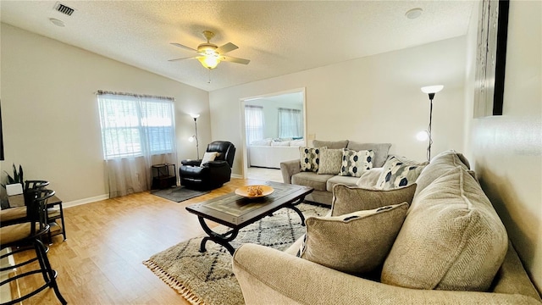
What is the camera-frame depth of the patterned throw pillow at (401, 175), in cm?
175.7
